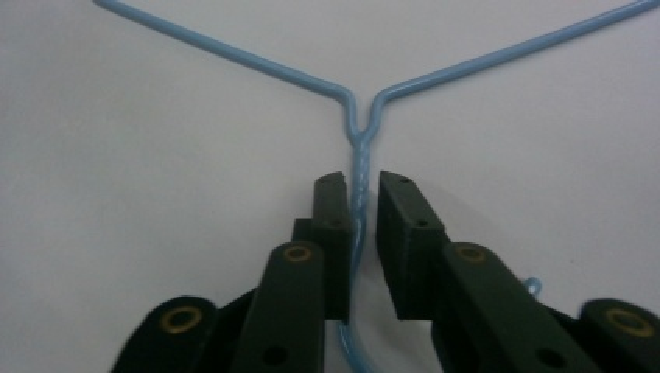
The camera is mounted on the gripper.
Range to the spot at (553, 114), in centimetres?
Approximately 12.3 centimetres
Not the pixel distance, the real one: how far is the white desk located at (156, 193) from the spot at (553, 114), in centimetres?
Approximately 14.6 centimetres
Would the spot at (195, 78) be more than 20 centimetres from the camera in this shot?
Nope
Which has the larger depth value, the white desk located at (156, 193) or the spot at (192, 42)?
The spot at (192, 42)
